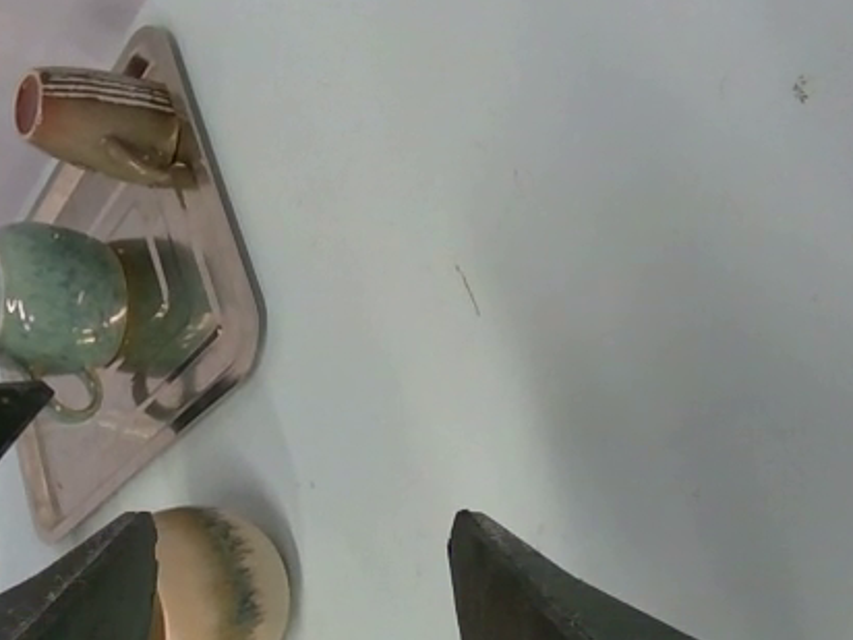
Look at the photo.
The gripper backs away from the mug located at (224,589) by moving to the right.
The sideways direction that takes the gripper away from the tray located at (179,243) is right.
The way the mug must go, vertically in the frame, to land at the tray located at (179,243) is up.
